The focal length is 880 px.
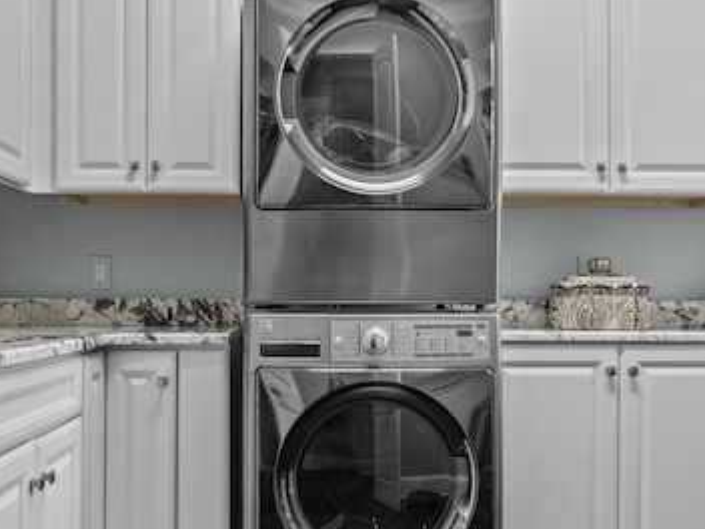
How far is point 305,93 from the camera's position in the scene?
7.39 feet

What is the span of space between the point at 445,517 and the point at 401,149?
95 centimetres

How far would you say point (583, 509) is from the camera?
267cm

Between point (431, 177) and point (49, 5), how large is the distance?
132cm

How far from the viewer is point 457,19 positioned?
7.43 ft

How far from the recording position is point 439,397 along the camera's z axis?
2.20 meters

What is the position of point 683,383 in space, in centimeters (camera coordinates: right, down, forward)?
(100, 36, 270)

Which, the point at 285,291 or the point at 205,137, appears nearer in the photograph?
the point at 285,291

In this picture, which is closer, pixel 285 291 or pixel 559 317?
pixel 285 291

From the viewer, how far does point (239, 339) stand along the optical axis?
2.62m

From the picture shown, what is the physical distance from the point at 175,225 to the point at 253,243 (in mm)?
881

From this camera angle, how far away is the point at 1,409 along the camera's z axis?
151 cm

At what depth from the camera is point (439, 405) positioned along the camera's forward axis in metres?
2.21

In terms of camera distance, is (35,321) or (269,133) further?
(35,321)

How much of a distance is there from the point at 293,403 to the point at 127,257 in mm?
1123

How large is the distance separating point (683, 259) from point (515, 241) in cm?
61

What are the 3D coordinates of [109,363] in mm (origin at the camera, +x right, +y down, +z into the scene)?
(-663, 270, 2345)

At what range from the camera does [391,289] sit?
2.24 metres

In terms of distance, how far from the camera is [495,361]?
224 centimetres

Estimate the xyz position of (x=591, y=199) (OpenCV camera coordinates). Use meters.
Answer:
(0.80, -0.22, 3.00)

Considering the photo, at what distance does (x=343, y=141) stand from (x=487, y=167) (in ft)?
1.22
